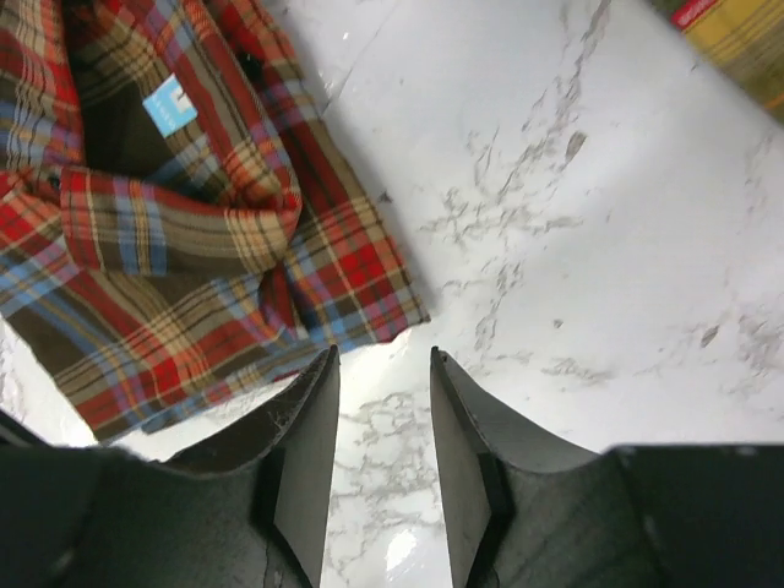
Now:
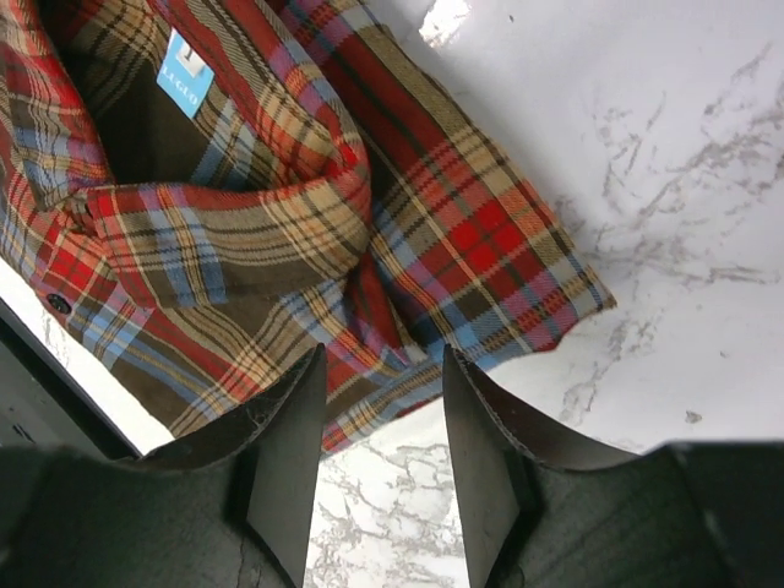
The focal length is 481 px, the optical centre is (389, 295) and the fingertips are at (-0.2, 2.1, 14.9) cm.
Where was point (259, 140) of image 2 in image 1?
[221, 169]
